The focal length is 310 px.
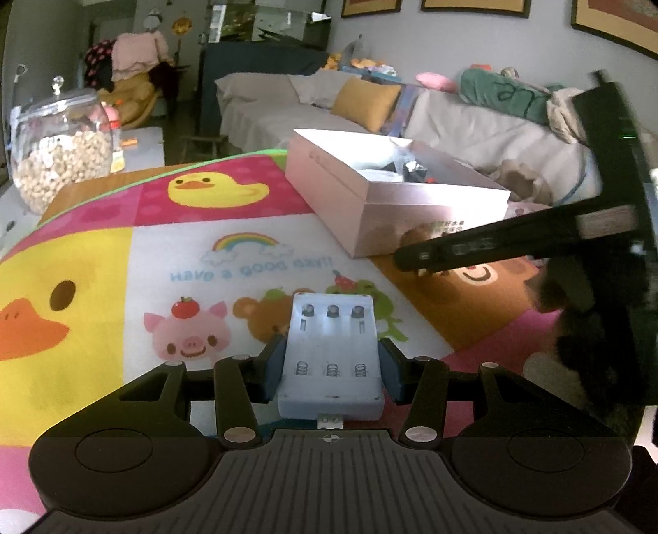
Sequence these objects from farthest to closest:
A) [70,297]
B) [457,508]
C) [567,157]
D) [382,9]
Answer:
[382,9] → [567,157] → [70,297] → [457,508]

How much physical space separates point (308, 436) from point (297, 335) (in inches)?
3.10

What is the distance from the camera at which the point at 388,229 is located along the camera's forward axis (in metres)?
0.252

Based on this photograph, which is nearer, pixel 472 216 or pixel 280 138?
pixel 472 216

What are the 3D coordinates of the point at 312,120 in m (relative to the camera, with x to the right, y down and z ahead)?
(-0.082, -0.694, 1.299)

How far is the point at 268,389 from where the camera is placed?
0.097m

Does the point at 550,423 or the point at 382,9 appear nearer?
the point at 550,423

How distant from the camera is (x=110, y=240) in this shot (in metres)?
0.214

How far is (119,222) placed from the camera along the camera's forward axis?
0.241m

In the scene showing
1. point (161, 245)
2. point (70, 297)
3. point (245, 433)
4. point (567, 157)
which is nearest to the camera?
point (245, 433)

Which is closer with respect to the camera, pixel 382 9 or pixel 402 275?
pixel 402 275

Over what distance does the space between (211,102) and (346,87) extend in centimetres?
104.9

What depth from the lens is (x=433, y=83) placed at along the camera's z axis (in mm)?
1121

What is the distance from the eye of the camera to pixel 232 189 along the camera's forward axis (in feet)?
1.120

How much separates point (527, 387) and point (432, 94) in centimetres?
139.6

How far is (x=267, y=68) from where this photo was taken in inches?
74.29

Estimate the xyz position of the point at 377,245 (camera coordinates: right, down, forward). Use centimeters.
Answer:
(4.0, -2.2, 25.8)

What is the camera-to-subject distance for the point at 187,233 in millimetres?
246

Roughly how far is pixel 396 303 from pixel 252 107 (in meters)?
1.725

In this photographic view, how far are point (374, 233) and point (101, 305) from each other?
213 mm

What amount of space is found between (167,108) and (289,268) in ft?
12.924

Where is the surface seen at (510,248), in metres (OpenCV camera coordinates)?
(0.086, -0.011, 0.128)

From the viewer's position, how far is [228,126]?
5.497ft
